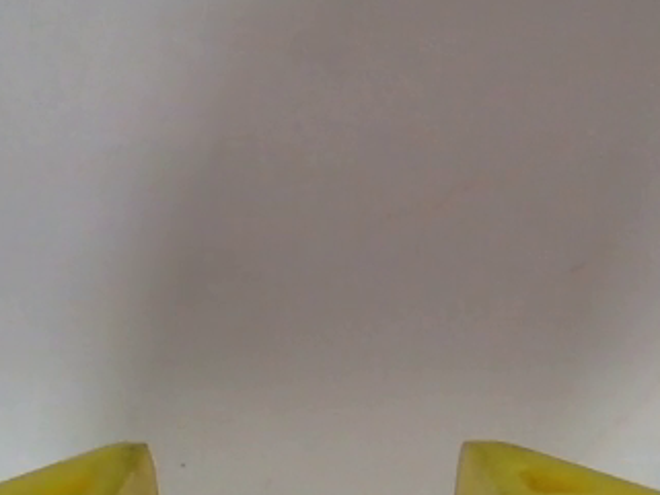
> what's the real distance the spot at [23, 54] to the spot at [140, 183]
That's roughly 4.6 cm.
> the spot at [140, 183] further from lens than the spot at [593, 422]
No
> Depth of the spot at [344, 428] from the viewer?
It's 23.3 cm away.
> What's the range from the camera to the spot at [406, 11]?
It's roughly 22.8 cm from the lens.
> In the actual world, the spot at [161, 111] is how far from the spot at [593, 422]?
Around 15.7 cm, point to point.
